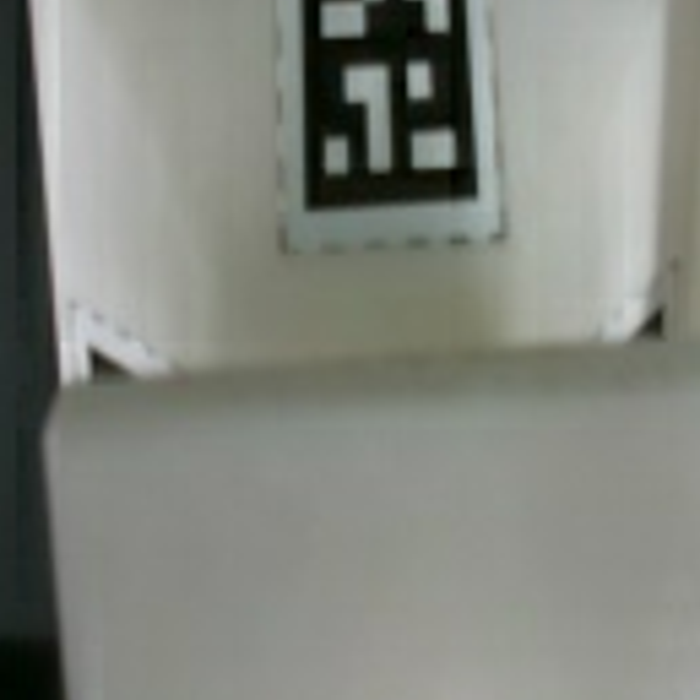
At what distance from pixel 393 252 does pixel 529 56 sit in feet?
0.086

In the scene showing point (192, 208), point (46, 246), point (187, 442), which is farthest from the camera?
point (46, 246)

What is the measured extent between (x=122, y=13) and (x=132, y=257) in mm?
17

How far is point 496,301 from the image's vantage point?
92 millimetres

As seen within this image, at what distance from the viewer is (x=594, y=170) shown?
0.346ft

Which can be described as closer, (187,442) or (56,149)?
(187,442)

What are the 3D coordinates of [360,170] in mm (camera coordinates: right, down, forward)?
(1, -10, 88)

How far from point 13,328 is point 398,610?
79 millimetres

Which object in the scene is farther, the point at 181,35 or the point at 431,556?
the point at 181,35

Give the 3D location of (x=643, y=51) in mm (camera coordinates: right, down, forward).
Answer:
(36, -21, 104)

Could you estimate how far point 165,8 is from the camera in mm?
92

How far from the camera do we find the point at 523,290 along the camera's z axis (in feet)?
0.311

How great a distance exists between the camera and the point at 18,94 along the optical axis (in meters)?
0.115

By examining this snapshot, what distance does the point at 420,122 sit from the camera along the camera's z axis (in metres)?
0.093

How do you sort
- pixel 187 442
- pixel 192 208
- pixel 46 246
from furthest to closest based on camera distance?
pixel 46 246
pixel 192 208
pixel 187 442

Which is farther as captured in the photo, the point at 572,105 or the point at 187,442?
the point at 572,105

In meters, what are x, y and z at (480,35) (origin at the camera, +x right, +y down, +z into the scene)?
(0.016, -0.021, 0.102)

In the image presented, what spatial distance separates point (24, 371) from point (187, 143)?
4.8 centimetres

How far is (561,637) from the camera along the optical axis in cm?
6.5

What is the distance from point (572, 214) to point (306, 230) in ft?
0.118

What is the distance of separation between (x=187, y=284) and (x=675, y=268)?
0.204 feet

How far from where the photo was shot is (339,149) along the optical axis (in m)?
0.088

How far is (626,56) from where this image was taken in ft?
0.341
